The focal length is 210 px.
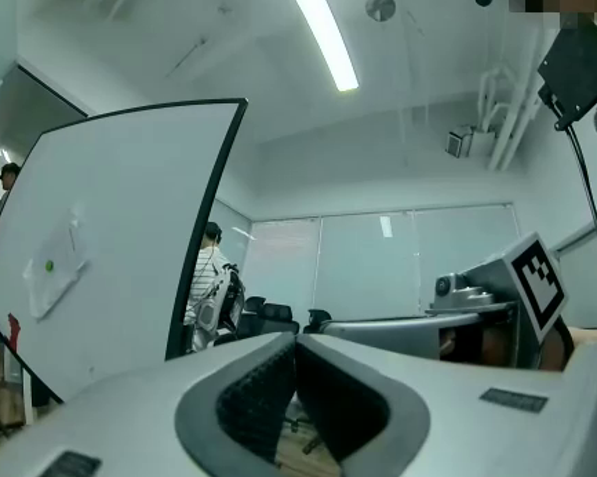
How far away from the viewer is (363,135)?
102.40 inches

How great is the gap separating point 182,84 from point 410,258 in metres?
3.28

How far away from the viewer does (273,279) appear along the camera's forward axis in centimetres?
267.9

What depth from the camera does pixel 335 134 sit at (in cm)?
280.7

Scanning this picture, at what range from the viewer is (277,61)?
1860 mm

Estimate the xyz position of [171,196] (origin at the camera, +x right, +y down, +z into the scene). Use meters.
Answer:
(-0.281, -0.092, 0.413)

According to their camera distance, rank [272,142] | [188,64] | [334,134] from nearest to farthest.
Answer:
[188,64] < [334,134] < [272,142]

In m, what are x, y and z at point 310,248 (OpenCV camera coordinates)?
(0.153, 0.129, 2.565)

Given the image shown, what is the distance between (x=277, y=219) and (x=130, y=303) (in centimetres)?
258.4

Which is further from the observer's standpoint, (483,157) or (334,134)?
(334,134)

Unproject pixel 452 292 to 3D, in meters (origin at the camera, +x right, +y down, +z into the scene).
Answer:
(0.129, 0.047, 0.149)

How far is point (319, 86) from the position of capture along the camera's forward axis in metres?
2.14

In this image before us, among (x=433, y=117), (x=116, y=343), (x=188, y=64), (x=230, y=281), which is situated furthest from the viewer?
(x=433, y=117)

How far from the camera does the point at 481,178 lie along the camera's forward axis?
6.088ft

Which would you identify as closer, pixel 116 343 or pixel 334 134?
pixel 116 343

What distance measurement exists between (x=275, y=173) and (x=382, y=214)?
174.8cm

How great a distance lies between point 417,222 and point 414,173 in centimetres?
62.3

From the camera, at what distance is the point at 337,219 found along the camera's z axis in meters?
2.52

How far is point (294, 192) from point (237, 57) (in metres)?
1.85

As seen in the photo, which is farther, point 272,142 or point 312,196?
point 272,142

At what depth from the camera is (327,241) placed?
2494mm

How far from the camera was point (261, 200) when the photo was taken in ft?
10.25

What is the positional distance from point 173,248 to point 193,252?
0.05 meters
